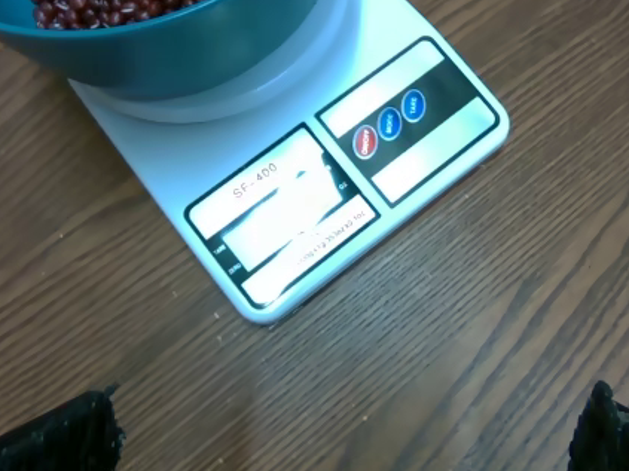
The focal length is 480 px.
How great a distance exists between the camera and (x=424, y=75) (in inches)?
8.77

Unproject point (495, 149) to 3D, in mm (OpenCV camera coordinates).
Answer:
(85, -40, 220)

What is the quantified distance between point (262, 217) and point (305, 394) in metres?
0.079

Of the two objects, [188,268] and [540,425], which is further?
[188,268]

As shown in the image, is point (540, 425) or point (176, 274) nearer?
point (540, 425)

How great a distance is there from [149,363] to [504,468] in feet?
0.522

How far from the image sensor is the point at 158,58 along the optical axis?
166 millimetres

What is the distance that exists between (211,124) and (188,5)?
49 millimetres

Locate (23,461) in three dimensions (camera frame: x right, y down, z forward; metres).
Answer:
(-0.042, 0.033, 0.072)

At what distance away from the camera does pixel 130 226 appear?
23.8 centimetres

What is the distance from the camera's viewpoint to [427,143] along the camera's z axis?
217mm

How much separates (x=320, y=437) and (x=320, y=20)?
0.595 feet

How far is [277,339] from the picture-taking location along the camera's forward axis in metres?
0.216

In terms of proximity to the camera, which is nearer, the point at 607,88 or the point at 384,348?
the point at 384,348

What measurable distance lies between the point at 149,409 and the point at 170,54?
5.74 inches

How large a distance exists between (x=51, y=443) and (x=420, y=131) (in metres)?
0.184

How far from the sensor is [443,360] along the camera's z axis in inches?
8.07

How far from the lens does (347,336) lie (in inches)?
8.36

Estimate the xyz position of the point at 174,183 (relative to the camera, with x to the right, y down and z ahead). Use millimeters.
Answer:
(-61, -23, 219)

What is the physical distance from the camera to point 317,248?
20.9cm

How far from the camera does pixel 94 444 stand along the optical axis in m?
0.090
